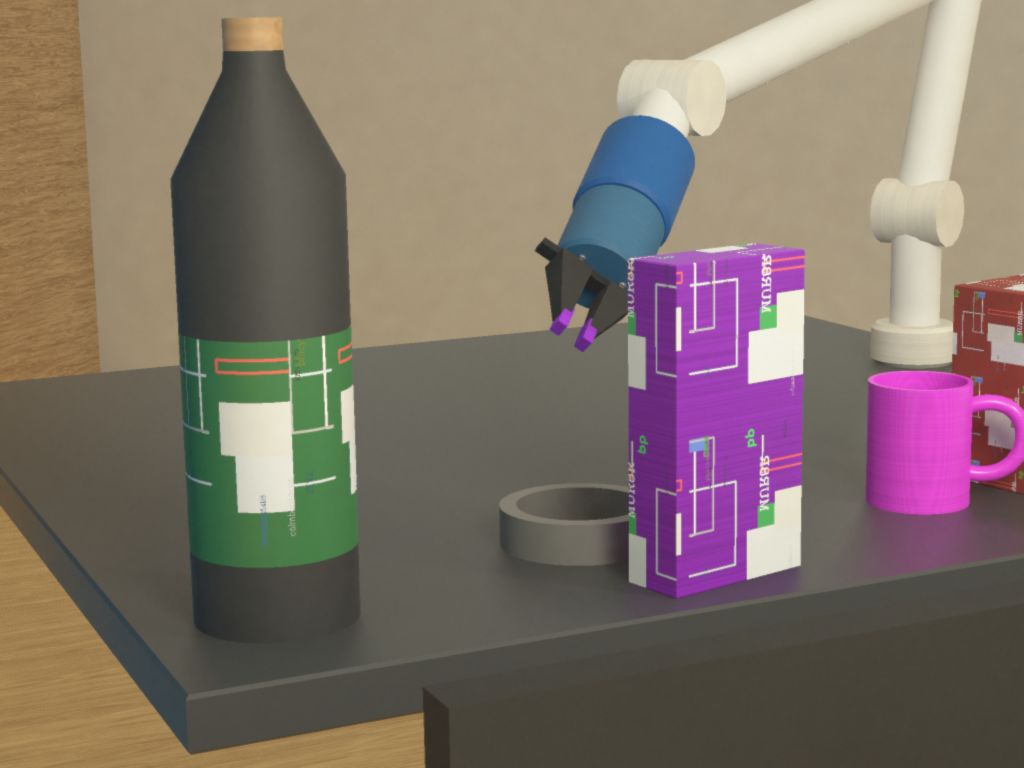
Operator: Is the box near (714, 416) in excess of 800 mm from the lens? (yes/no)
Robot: Yes.
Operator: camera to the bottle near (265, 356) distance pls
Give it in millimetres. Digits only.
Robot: 917
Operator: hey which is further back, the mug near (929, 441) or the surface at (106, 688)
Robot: surface at (106, 688)
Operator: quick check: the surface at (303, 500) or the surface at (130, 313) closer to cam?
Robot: surface at (303, 500)
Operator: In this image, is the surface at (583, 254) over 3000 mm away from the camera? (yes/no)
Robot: No.
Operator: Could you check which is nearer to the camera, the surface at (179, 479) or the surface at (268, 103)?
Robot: surface at (268, 103)
